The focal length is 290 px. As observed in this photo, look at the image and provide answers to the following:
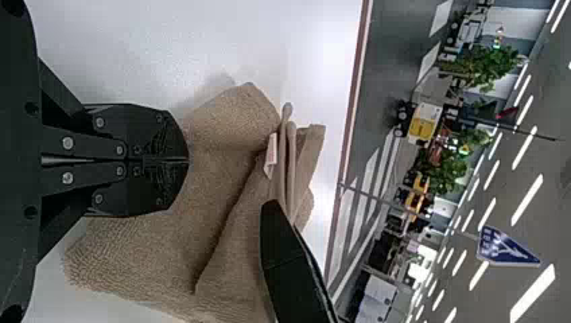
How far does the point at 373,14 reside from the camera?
288.5 cm

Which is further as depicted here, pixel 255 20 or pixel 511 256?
pixel 511 256

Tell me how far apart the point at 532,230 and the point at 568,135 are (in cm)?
180.7

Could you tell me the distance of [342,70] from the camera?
1.374 feet

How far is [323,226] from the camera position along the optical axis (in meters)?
0.606

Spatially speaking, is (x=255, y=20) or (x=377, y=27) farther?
(x=377, y=27)

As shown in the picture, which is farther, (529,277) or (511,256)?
(529,277)

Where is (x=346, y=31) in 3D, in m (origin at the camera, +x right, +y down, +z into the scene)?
(0.082, -0.172, 0.389)

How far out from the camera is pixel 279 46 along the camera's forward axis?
0.957 ft

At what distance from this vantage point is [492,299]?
533.4 centimetres

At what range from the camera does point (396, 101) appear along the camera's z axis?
201.73 inches

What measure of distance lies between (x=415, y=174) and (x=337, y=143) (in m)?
10.522

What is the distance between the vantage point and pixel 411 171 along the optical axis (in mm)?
10161

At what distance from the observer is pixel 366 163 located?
4.660 m

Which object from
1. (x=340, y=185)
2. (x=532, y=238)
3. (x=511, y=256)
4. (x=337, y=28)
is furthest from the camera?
(x=532, y=238)

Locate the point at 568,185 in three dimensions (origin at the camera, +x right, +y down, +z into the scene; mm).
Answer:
(4282, 375, 4370)

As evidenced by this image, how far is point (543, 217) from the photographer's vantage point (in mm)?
4836

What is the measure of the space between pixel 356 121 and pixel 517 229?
4.803m

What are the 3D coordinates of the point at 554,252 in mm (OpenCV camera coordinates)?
(3781, 1299, 4072)

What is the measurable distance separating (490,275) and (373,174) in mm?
3444

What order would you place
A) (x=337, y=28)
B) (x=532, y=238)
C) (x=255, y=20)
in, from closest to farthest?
(x=255, y=20) → (x=337, y=28) → (x=532, y=238)

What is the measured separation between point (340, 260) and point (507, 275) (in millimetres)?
3095

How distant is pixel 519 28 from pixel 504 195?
837.8cm
